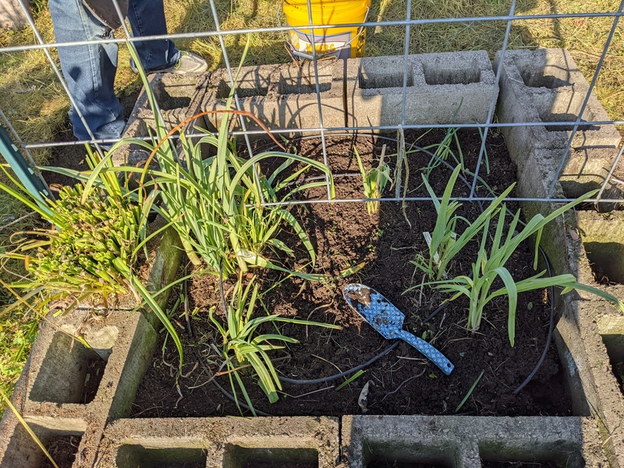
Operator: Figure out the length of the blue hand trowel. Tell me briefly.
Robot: Estimated 0.28 m.
